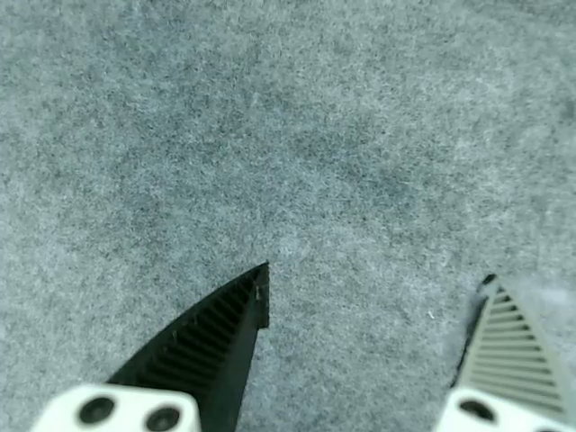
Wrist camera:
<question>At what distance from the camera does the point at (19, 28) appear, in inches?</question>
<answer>7.1</answer>
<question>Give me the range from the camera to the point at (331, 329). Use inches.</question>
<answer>6.4</answer>
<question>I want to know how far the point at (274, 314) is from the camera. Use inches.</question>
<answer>6.5</answer>
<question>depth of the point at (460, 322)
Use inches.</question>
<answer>5.9</answer>
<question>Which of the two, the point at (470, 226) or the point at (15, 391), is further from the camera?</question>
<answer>point at (15, 391)</answer>
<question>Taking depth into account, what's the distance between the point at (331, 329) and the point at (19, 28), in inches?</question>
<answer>7.5</answer>
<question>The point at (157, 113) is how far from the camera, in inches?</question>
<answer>6.7</answer>
